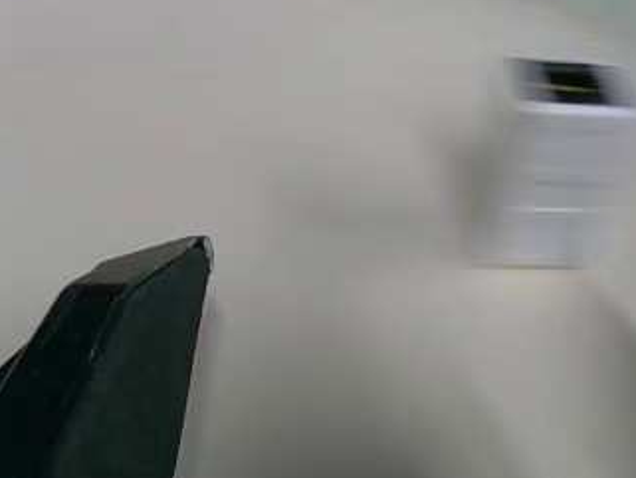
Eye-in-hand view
the depth at the surface at 262,377?
A: 20.7 centimetres B: 11.5 centimetres
=> B
Range to the surface at 399,473?
A: 10.5 centimetres B: 19.8 centimetres C: 3.0 centimetres D: 5.6 centimetres
=> A
Does the surface at 430,431 lie farther from the camera than the surface at 561,215?
A: Yes B: No
=> B
Tell me the distance from the viewpoint to the surface at 569,423.
A: 11.2 centimetres B: 21.4 centimetres C: 78.7 centimetres D: 41.1 centimetres
=> A
What is the distance between the surface at 430,431 and the surface at 399,473, measured point to point?
=> 0.8 centimetres.
camera to the surface at 278,324 distance pls
A: 12.2 centimetres B: 24.4 centimetres C: 3.1 centimetres D: 6.1 centimetres
=> A
distance from camera to the surface at 535,330?
A: 12.4 centimetres B: 35.8 centimetres C: 21.0 centimetres
=> A
